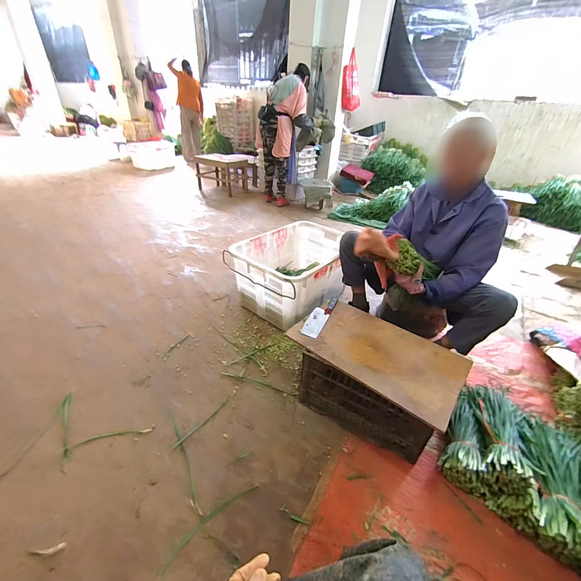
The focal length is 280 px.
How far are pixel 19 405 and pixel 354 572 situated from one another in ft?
4.227

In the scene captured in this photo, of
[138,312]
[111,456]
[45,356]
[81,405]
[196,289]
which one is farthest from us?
[196,289]

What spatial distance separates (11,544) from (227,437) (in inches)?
23.28

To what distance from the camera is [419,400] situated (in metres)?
0.793

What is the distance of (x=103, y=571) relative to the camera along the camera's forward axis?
2.305 feet

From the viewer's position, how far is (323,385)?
40.41 inches

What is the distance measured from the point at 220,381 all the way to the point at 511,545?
1.064 metres

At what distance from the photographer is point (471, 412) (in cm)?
105.5

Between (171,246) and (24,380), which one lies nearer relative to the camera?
(24,380)

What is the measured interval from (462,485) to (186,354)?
117.0cm

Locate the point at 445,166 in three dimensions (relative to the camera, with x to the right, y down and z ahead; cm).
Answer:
(63.2, -50.4, 113.2)

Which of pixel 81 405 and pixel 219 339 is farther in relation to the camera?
pixel 219 339

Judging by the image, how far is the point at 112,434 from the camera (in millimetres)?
988

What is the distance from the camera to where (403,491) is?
2.886 feet

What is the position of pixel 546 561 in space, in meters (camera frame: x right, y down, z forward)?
(0.700, 0.739, 0.760)

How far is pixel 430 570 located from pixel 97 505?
941 mm

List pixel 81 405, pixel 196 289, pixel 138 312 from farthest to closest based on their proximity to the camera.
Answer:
1. pixel 196 289
2. pixel 138 312
3. pixel 81 405

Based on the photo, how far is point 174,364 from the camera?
1.257 metres

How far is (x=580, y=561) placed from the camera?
720 mm

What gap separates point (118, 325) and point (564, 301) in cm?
278.3

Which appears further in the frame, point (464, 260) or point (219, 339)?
point (219, 339)

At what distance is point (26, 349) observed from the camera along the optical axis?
1.270 m

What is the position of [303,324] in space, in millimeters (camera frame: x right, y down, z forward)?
(53, 131, 1083)
